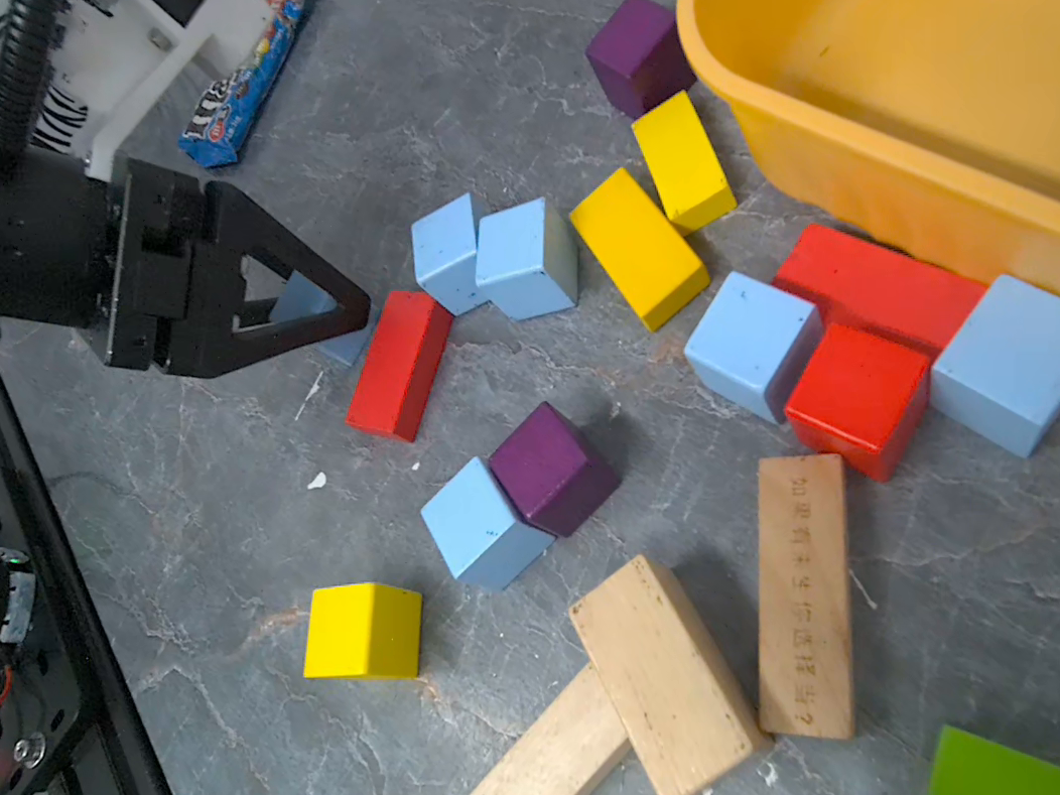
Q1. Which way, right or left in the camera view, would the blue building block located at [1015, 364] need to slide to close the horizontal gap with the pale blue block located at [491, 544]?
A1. left

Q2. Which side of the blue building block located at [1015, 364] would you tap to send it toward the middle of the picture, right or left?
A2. right

